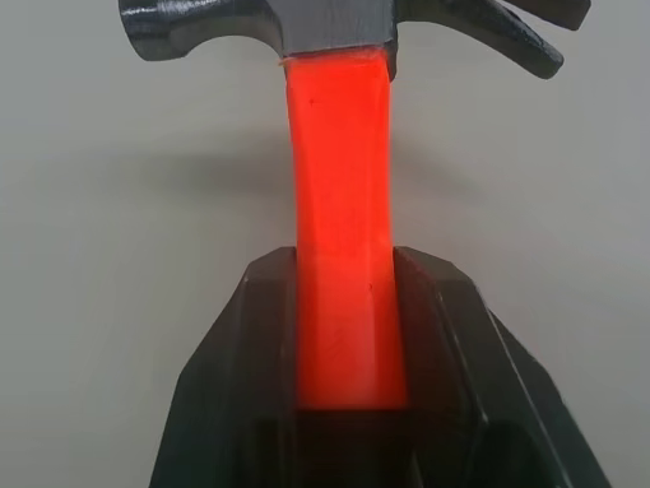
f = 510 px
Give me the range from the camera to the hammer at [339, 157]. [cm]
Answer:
That's 9.0 centimeters.
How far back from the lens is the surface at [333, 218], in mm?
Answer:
The surface at [333, 218] sits about 88 millimeters away.
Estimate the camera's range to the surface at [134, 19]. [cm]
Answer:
The surface at [134, 19] sits about 9.8 centimeters away.
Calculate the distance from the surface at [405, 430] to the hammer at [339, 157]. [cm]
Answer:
About 4.7 centimeters apart.
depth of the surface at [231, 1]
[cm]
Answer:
9.7 centimeters from the camera.
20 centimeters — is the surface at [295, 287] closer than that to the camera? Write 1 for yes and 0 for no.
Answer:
1
